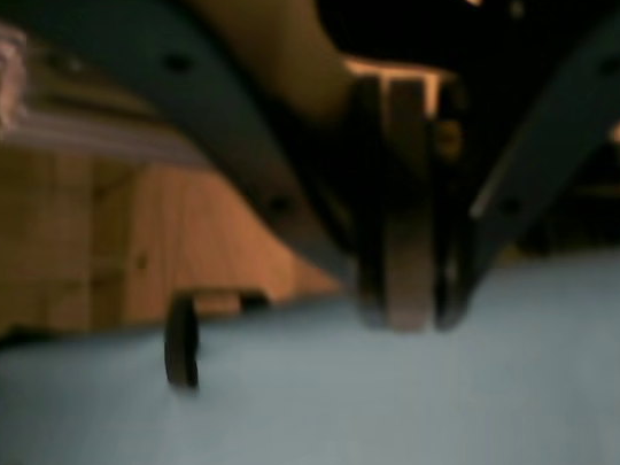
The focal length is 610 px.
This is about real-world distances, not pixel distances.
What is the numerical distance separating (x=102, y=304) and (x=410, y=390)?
1.880 metres

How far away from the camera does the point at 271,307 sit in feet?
1.175

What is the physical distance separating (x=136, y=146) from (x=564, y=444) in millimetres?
394

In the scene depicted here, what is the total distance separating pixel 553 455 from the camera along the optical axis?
21.4 centimetres

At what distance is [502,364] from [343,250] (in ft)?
0.544

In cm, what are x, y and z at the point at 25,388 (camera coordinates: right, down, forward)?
(-26.1, 14.6, 62.0)

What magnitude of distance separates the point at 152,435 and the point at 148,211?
1.514 metres

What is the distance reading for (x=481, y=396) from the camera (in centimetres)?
24.0

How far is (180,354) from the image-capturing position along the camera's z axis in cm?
40.3

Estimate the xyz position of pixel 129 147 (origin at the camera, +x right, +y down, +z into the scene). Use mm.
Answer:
(-138, -65, 501)

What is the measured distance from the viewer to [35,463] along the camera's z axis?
0.587 meters

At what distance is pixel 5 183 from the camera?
1.894 meters

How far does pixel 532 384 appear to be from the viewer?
0.733 ft

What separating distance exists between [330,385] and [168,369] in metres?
0.145

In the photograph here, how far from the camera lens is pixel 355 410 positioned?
294mm

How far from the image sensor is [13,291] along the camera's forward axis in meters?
1.866

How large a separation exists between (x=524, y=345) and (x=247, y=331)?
0.184m

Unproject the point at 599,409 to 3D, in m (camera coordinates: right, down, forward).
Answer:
(0.100, 0.061, 0.202)
